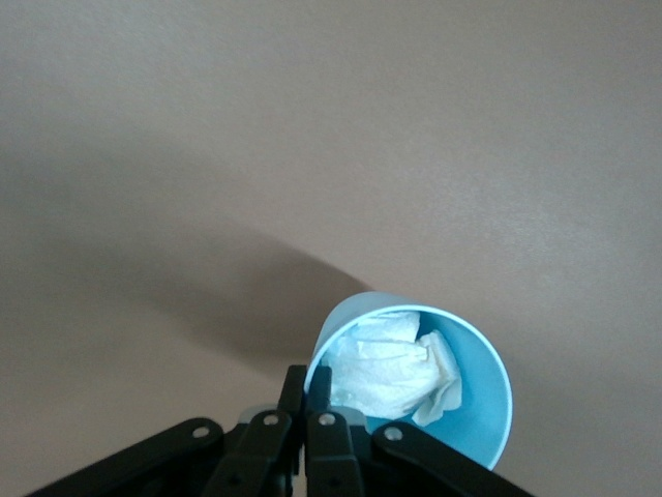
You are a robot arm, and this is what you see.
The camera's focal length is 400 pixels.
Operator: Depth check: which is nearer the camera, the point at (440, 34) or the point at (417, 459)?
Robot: point at (417, 459)
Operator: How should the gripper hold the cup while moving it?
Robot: Grip it firmly but gently, so it isn't crushed or dropped.
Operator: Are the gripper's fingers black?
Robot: Yes, they are black.
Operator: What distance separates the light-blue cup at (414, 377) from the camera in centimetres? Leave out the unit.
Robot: 17.1
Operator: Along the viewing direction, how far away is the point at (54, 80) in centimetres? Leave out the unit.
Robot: 21.2
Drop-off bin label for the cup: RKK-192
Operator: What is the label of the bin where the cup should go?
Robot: RKK-192
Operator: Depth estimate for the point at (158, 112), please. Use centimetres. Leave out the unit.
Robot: 21.7
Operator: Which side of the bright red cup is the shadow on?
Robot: The cup is light blue, not red; the shadow is on its left.
